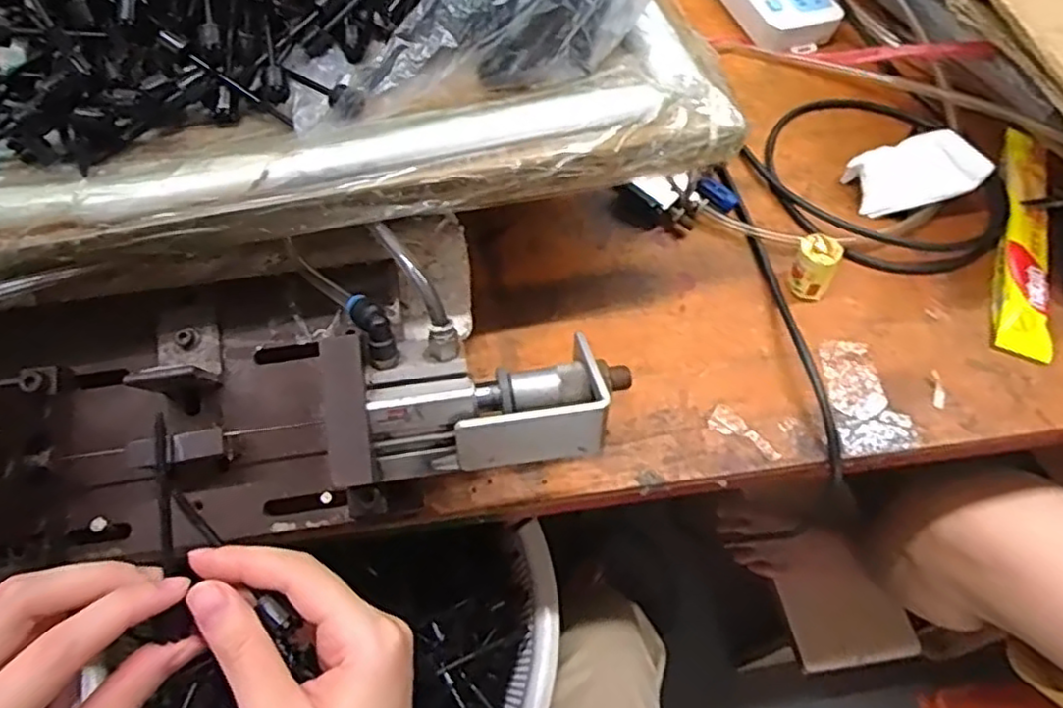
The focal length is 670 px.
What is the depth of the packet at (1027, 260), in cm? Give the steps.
Opposite edges: (1014, 130), (1023, 358)
Actual size: about 16.1 cm
Size in the image = sqrt((1023 - 1014)^2 + (358 - 130)^2) = 228 px
Depth = focal length * actual size / size in the image = 670 * 16.1 / 228 = 47.3 cm
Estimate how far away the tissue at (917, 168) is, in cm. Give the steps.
Opposite edges: (859, 207), (996, 168)
Actual size: about 10.3 cm
Size in the image = sqrt((996 - 859)^2 + (207 - 168)^2) = 142 px
Depth = focal length * actual size / size in the image = 670 * 10.3 / 142 = 48.6 cm
